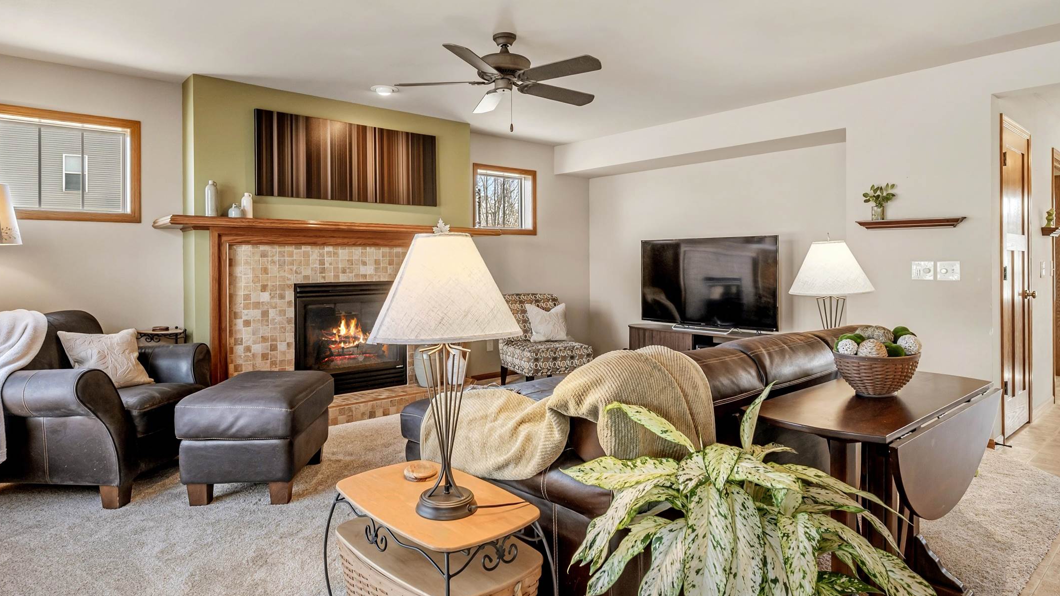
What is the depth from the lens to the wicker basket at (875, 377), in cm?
190.0
